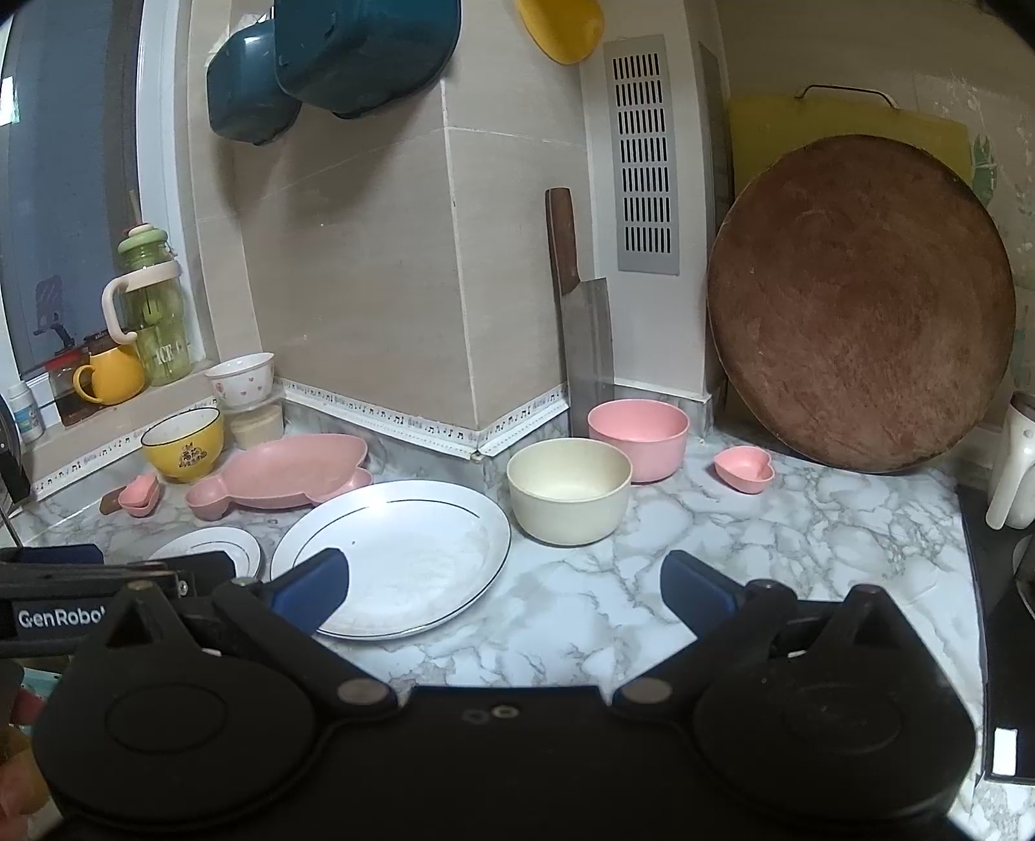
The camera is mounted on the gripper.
The cream bowl @ (569, 486) from the yellow bowl @ (181, 445), distance? [inches] Digits only.
Answer: 19.4
The pink bowl @ (652, 447) from the large white plate @ (425, 547), distance? [inches] Digits only.
Answer: 9.4
open gripper how much for the cream bowl @ (569, 486)? [inches] Digits only.
Answer: 4.0
From the camera's point of view, which is nearer: the large white plate @ (425, 547) or the yellow bowl @ (181, 445)?
Answer: large white plate
How far from the camera would you say the pink bowl @ (652, 447) is? [inches] Digits only.
Answer: 18.3
